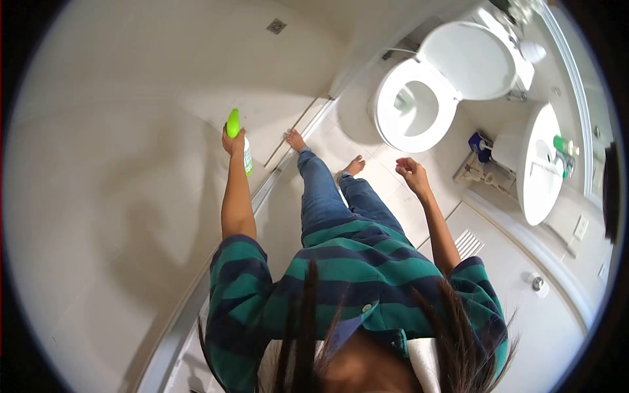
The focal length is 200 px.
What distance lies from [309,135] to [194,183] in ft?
2.366

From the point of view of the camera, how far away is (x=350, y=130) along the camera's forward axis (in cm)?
113.0

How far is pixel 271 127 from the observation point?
1.135m

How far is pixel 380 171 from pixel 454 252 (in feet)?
2.930

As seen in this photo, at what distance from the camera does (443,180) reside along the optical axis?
1.161m

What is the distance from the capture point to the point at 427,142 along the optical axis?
74.4 centimetres

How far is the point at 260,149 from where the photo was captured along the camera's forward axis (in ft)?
3.923

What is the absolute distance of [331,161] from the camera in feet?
3.931

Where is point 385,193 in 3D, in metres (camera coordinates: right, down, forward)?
(0.483, 0.003, 1.213)

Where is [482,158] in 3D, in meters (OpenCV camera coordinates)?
(1.207, -0.242, 1.000)

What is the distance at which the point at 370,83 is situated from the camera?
0.980m

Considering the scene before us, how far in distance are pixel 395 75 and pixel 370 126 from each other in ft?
1.566

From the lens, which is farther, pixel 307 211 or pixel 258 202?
pixel 258 202

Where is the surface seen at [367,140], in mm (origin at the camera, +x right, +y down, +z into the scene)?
(348, -313, 1141)

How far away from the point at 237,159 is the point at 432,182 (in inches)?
49.35

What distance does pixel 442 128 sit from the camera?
0.710 metres

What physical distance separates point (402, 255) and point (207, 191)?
65.3 centimetres

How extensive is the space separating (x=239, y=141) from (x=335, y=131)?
2.480ft

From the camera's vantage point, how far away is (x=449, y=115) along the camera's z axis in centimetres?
68.3
